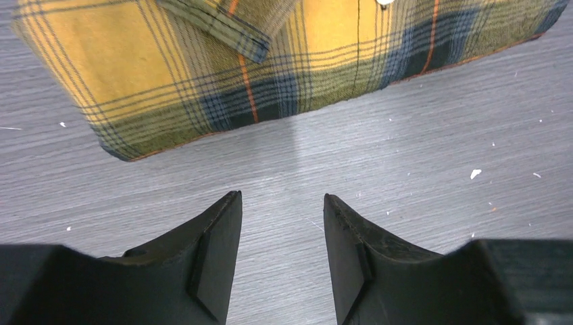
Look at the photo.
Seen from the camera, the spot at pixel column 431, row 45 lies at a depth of 0.163 meters.
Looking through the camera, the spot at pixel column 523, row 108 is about 0.234 meters away.
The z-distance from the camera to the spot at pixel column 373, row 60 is 0.153 meters.
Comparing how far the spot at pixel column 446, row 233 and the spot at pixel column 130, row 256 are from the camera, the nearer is the spot at pixel column 130, row 256.
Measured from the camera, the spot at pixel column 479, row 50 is 0.178 meters away.
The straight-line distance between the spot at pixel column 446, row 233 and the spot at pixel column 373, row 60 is 0.187 meters.
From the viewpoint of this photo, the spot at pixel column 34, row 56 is 0.165 meters away.
